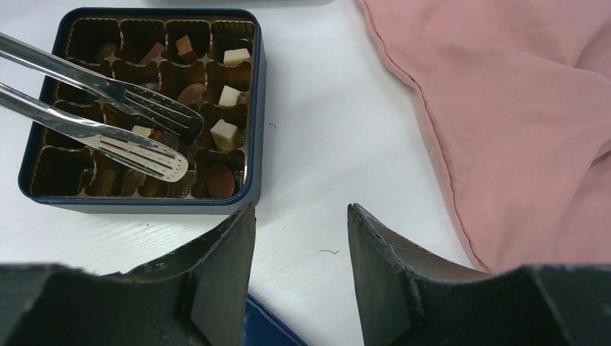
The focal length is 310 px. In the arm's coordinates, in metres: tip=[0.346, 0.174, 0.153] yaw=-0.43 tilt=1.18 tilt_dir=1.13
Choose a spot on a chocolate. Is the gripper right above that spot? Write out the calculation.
Chocolate: pixel (219, 182)
Going straight down, the gripper lands at: (297, 237)
Gap right in the image ≈ -0.070 m
Gap up in the image ≈ 0.046 m
Image right, in the arm's axes = (cos(yaw), sin(yaw)) = (cos(-0.43), sin(-0.43)) = (0.909, -0.417)
Image up, in the arm's axes = (-sin(yaw), cos(yaw)) = (0.417, 0.909)
Move = gap right × image right + gap up × image up = -0.070 × (0.909, -0.417) + 0.046 × (0.417, 0.909) = (-0.044, 0.071) m
Goal = tip + move = (0.346, 0.174) + (-0.044, 0.071) = (0.302, 0.245) m
Distance to move = √((-0.044)² + 0.071²) = 0.084 m
Lined up (within 0.02 m)? 0.084 ≥ 0.02, so no
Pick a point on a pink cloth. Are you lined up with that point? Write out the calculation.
Pink cloth: pixel (501, 60)
Going straight down, the gripper lands at: (297, 237)
Gap right in the image ≈ 0.197 m
Gap up in the image ≈ 0.165 m
Image right, in the arm's axes = (cos(yaw), sin(yaw)) = (cos(-0.43), sin(-0.43)) = (0.909, -0.417)
Image up, in the arm's axes = (-sin(yaw), cos(yaw)) = (0.417, 0.909)
Move = gap right × image right + gap up × image up = 0.197 × (0.909, -0.417) + 0.165 × (0.417, 0.909) = (0.248, 0.068) m
Goal = tip + move = (0.346, 0.174) + (0.248, 0.068) = (0.594, 0.242) m
Distance to move = √(0.248² + 0.068²) = 0.257 m
Lined up (within 0.02 m)? 0.257 ≥ 0.02, so no
